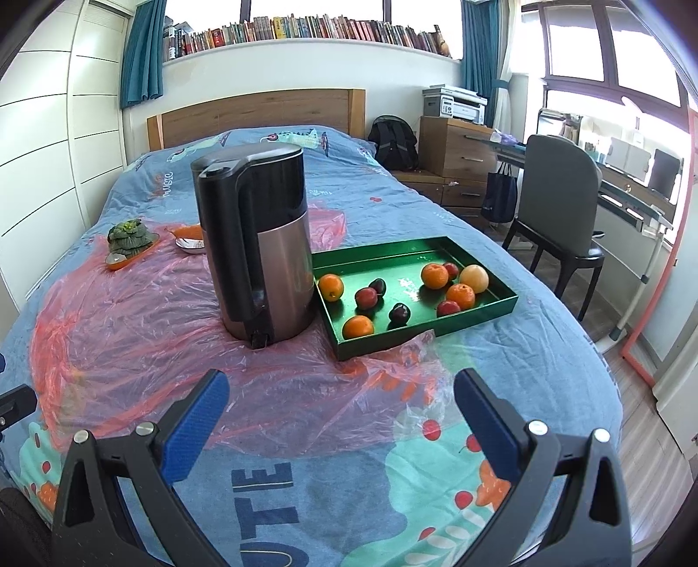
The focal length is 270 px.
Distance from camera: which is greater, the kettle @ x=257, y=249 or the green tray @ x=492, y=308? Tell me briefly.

It's the green tray.

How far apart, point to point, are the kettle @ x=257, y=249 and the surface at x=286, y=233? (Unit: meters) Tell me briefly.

roughly 0.036 meters

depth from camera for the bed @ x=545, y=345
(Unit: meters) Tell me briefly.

Approximately 0.294 meters.

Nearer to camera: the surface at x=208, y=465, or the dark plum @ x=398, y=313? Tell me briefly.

Should be the surface at x=208, y=465.

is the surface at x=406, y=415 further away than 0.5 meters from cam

No

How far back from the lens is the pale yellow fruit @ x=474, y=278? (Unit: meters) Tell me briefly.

Maybe 0.396 meters.

